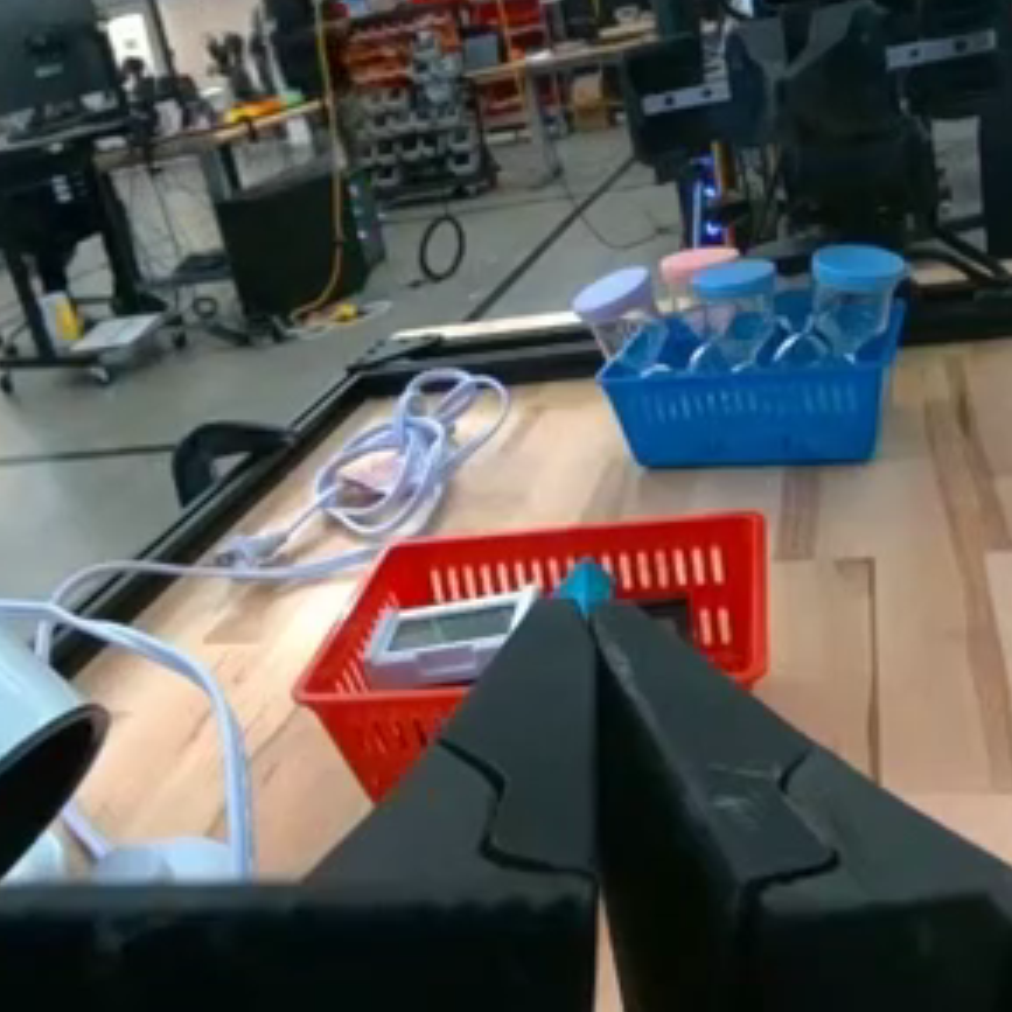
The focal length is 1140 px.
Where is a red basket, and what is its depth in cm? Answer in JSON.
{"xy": [688, 558], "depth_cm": 43.4}
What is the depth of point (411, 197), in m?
5.355
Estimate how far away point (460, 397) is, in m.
0.745
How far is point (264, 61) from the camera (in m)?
4.978
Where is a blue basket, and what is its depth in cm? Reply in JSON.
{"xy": [782, 414], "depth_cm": 58.5}
